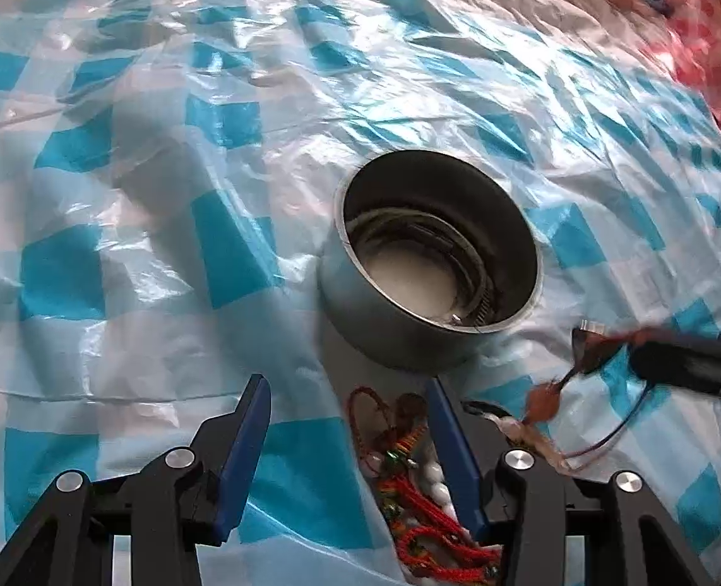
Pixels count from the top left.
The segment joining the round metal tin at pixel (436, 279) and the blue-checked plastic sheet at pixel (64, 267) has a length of 0.192 meters.
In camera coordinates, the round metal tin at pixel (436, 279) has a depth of 0.203 meters.
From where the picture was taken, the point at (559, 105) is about 0.339 meters away.
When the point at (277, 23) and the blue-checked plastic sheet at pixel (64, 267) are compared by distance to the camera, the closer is the blue-checked plastic sheet at pixel (64, 267).
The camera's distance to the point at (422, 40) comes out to 0.370 meters.
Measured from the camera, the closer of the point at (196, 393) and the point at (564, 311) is the point at (196, 393).
